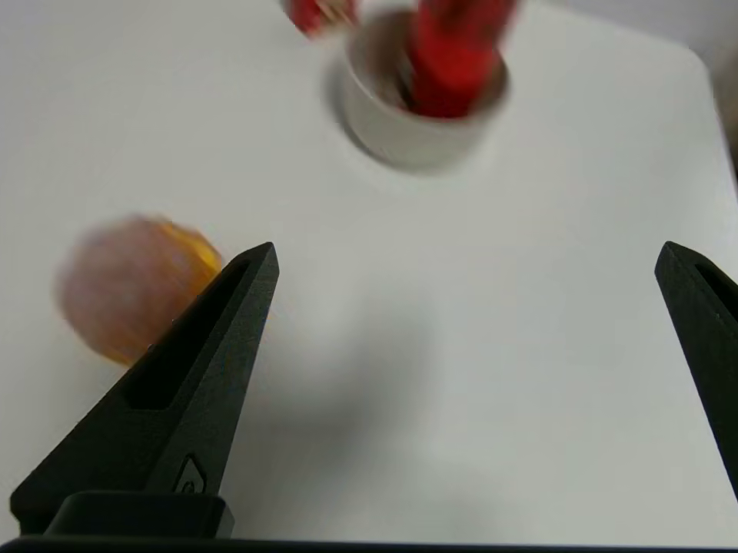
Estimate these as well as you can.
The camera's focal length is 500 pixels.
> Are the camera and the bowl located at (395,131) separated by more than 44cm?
no
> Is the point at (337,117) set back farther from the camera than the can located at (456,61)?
yes
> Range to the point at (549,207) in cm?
about 37.8cm
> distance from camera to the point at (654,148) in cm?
about 43.7cm
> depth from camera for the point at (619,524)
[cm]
about 26.6cm
